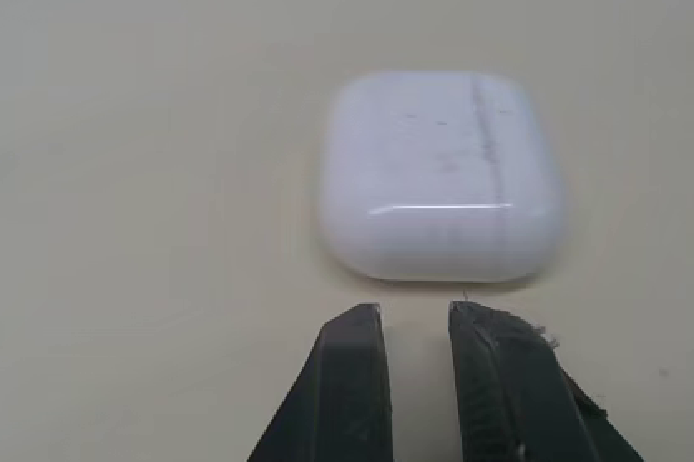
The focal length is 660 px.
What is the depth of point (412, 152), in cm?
11.2
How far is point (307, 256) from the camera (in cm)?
12.0
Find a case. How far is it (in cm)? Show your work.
Position in the image: (442, 173)
Edge pixels: (321, 176), (560, 176)
Span in the image = 560 - 321 = 239 px
Real span: about 4.1 cm
Distance from the camera = focal length * real span / span in the image = 660 * 4.1 / 239 = 11.3 cm
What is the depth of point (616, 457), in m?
0.066
